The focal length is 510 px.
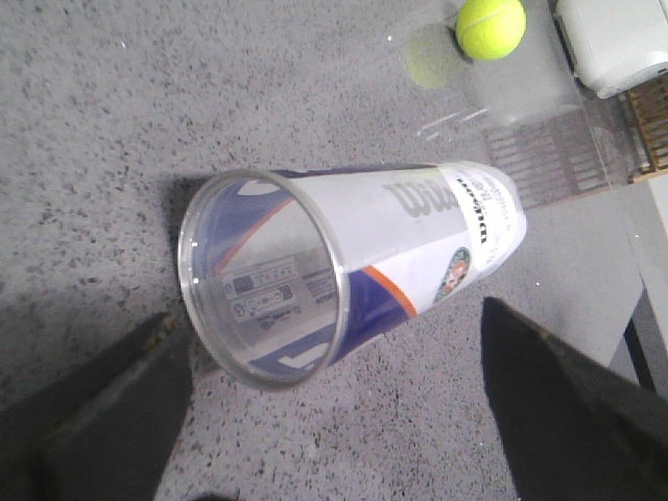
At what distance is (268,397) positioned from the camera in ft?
0.703

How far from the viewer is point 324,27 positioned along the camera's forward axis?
0.331 metres

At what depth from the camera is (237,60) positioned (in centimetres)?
25.9

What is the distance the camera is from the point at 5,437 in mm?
66

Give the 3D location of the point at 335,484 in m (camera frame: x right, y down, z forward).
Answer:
(0.000, 0.114, 0.228)

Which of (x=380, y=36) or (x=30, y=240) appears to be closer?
(x=30, y=240)

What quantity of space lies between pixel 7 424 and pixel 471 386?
12.54 inches

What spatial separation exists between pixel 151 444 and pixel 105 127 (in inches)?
5.46

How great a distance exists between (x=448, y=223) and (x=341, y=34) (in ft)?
0.636

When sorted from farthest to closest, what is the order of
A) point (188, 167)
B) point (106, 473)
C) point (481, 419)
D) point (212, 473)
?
point (481, 419), point (188, 167), point (212, 473), point (106, 473)

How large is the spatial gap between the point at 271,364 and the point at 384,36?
290mm

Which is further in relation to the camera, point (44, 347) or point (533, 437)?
point (44, 347)

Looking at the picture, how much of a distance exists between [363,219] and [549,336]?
8.5 centimetres

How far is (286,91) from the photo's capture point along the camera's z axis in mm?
282

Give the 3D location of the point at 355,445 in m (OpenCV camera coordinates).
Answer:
(0.010, 0.104, 0.245)

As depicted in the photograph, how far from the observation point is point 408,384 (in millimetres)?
292

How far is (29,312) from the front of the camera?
0.155 m

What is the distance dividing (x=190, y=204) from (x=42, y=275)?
0.054 meters

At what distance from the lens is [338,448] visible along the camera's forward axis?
0.774 feet

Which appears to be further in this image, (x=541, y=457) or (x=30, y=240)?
(x=30, y=240)

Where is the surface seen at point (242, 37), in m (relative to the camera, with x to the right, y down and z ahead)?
(-0.048, -0.099, 0.267)

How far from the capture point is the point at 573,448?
0.077m

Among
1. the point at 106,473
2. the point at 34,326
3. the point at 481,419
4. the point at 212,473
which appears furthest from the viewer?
the point at 481,419
